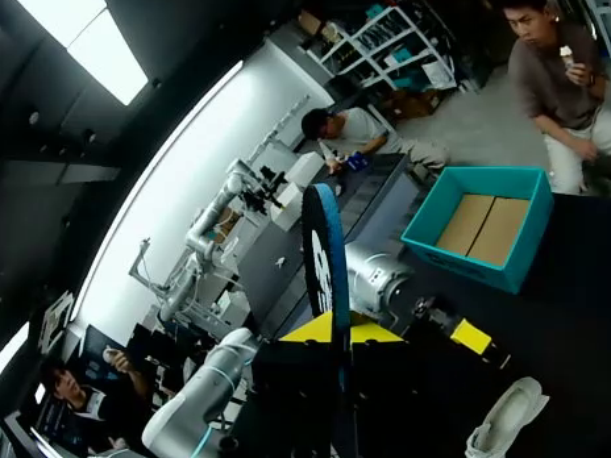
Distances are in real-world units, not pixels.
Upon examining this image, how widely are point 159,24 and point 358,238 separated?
373.8cm

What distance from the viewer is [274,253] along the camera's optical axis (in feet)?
6.71

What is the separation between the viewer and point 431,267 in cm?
81.5

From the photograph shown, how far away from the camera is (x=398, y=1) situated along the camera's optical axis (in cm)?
223.4

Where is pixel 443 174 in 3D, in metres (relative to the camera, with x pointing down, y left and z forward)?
(-0.178, -0.449, 0.816)

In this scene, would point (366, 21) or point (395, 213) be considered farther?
point (366, 21)

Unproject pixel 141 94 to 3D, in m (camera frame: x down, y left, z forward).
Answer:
(-2.099, 2.772, 3.557)

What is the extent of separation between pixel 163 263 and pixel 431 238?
4.63 meters

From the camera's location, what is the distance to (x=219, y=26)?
3.67m

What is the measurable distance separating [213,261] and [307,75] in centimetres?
355.6

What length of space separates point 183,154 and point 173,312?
3237 mm

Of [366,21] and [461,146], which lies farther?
[366,21]

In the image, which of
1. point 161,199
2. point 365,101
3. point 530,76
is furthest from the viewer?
point 161,199

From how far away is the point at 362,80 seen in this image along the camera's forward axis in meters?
4.21

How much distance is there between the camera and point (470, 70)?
2.43 metres

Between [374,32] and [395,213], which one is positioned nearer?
[395,213]

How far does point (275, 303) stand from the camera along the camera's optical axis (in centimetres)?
155.4

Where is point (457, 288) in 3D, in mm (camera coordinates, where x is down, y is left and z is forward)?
(178, -424, 687)

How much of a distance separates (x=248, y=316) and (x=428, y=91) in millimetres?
3602

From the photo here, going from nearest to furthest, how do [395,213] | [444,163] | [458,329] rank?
[458,329] < [395,213] < [444,163]

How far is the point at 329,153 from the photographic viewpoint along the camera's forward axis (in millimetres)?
2055

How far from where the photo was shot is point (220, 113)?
422.9 cm

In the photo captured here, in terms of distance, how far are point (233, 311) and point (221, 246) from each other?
6.428 ft
